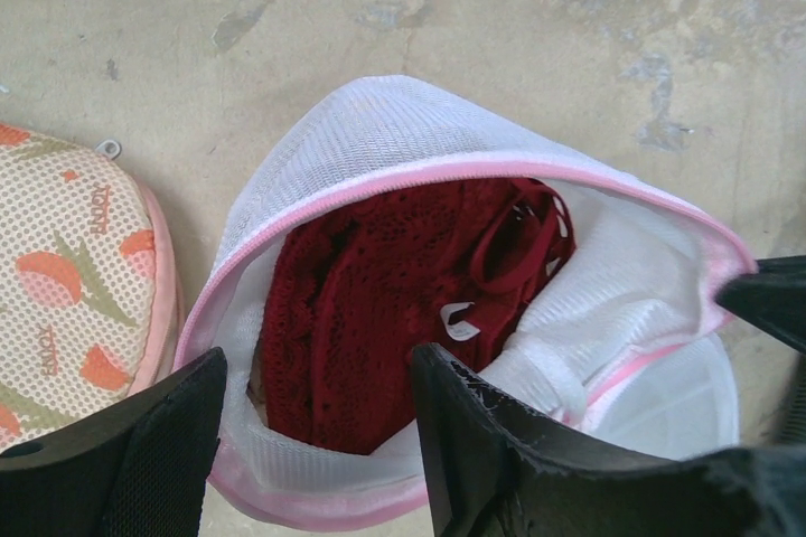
fingertip advance needed to reach the bag @ (612, 340): 0.021m
the bag @ (612, 340) lateral offset from the jaws: 0.106m to the right
